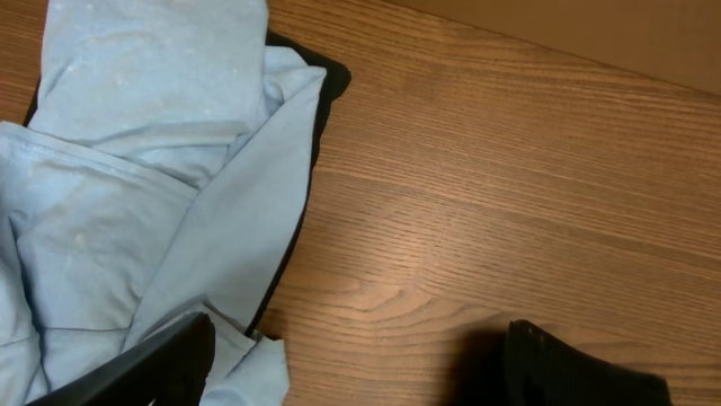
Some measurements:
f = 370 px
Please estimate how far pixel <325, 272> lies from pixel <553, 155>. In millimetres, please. approx 241 millimetres
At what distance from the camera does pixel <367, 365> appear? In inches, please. Roughly 12.5 inches from the viewpoint.
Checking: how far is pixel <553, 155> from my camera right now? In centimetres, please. Maybe 34.6 centimetres.
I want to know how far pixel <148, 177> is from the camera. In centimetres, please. Roughly 27.7 centimetres.
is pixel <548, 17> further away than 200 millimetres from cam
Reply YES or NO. YES
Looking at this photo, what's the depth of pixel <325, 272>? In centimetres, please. It's about 31.8 centimetres away.
